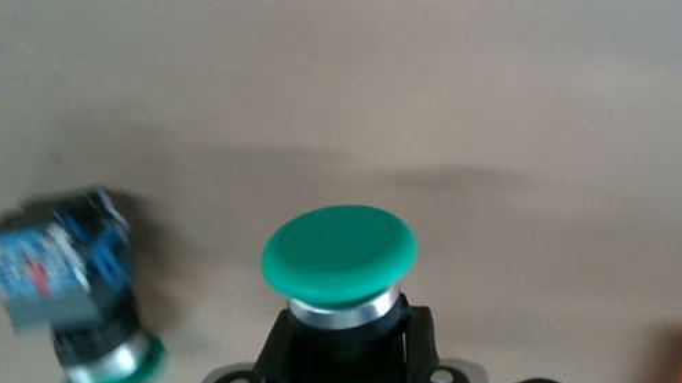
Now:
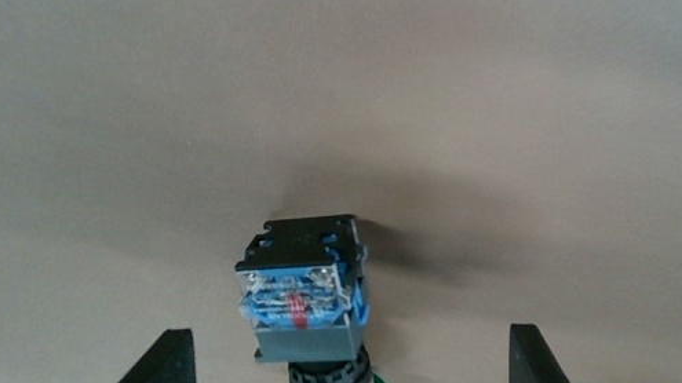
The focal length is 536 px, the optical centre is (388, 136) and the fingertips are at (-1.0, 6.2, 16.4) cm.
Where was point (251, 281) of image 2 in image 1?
out of view
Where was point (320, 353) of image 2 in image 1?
[66, 316]
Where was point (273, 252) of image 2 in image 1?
[10, 223]
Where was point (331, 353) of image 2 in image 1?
[77, 315]
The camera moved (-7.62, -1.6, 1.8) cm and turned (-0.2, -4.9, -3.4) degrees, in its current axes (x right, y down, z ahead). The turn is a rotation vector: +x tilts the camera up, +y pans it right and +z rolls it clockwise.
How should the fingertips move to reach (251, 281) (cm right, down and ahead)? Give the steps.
Same point in image 1: out of view, so can't triangulate
Estimated depth ≈ 16.8 cm
Right of the camera = (x - centre x) * depth / focal length = (251 - 388) * 16.8 / 536 = -4.3 cm
Down from the camera = (y - centre y) * depth / focal length = (281 - 136) * 16.8 / 536 = 4.5 cm
From the fingertips = (right, down, depth) - fingertips = (-4.3, 4.5, 16.8) - (-1.0, 6.2, 16.4) = (-3.3, -1.7, 0.4) cm
Between the fingers? maybe
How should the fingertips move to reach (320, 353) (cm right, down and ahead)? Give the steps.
Same point in image 1: (66, 316)
Lens distortion: small
Without the rotation = (66, 316) rotated by (0.2, 4.9, 3.4) degrees = (116, 288)
Disparity in x = 116 - 320 = -204 px
Pixels from centre = 116 - 388 = -272 px
Depth = (focal length * move right - pixels from centre * move ahead) / disparity = (536 * (-7.62) - (-272) * 1.8) / (-204) = (-4084.32 - (-489.6)) / (-204) = -3594.72 / (-204) = 17.6 cm
Right of the camera = (x - centre x) * depth / focal length = (320 - 388) * 17.6 / 536 = -2.2 cm
Down from the camera = (y - centre y) * depth / focal length = (353 - 136) * 17.6 / 536 = 7.1 cm
From the fingertips = (right, down, depth) - fingertips = (-2.2, 7.1, 17.6) - (-1.0, 6.2, 16.4) = (-1.2, 0.9, 1.2) cm
Between the fingers? maybe
